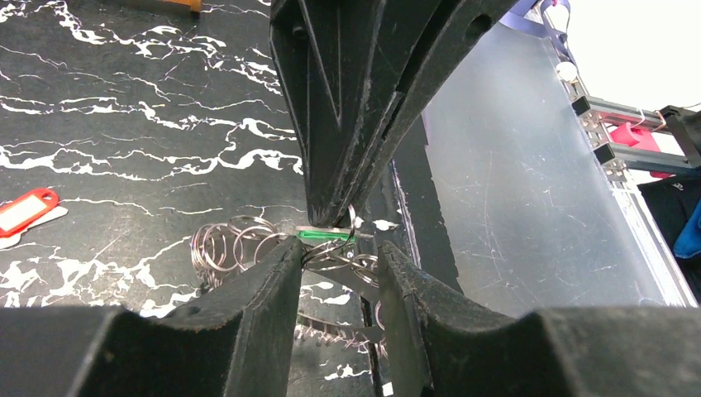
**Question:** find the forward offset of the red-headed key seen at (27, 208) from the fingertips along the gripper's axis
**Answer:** Around 3.5in forward.

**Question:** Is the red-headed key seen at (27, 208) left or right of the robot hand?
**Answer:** From what I can see, left.

